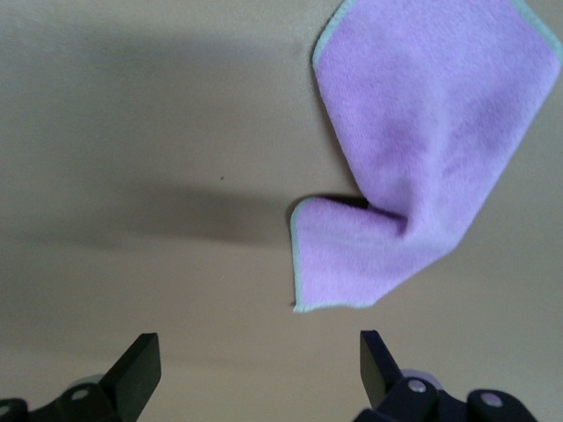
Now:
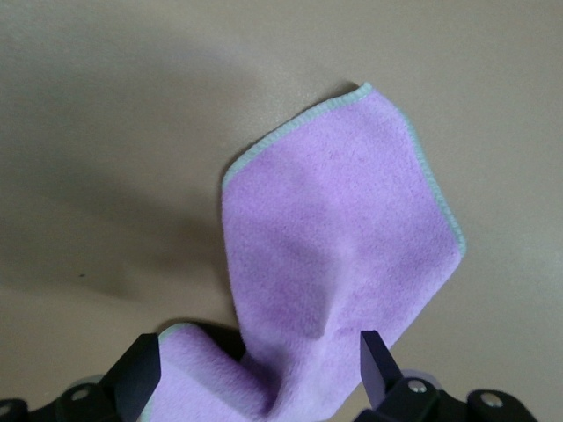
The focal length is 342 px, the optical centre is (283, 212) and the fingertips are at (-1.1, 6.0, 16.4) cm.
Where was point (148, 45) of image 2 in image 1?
out of view
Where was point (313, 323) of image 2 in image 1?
[426, 151]
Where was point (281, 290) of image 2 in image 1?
[389, 134]
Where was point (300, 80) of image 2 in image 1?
out of view
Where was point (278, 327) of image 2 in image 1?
[395, 163]
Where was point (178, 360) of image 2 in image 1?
[315, 223]
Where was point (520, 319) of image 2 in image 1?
out of view
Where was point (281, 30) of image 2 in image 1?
out of view
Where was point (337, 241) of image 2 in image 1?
[428, 82]
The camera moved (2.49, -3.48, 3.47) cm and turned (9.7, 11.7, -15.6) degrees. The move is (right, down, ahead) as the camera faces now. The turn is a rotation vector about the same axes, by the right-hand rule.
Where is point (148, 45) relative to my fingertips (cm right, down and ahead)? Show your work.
Same point in image 1: out of view, so can't triangulate
Depth ~ 15.3 cm
Right of the camera = (x - centre x) * depth / focal length = (148 - 283) * 15.3 / 342 = -6.0 cm
Down from the camera = (y - centre y) * depth / focal length = (45 - 212) * 15.3 / 342 = -7.5 cm
Offset = (right, down, depth) - fingertips = (-6.0, -7.5, 15.3) - (-1.1, 6.0, 16.4) = (-4.9, -13.5, -1.1) cm
Between the fingers? no
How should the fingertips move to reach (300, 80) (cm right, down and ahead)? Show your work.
Same point in image 1: out of view, so can't triangulate
Depth ~ 16.8 cm
Right of the camera = (x - centre x) * depth / focal length = (300 - 283) * 16.8 / 342 = 0.8 cm
Down from the camera = (y - centre y) * depth / focal length = (80 - 212) * 16.8 / 342 = -6.5 cm
Offset = (right, down, depth) - fingertips = (0.8, -6.5, 16.8) - (-1.1, 6.0, 16.4) = (1.9, -12.5, 0.4) cm
Between the fingers? no
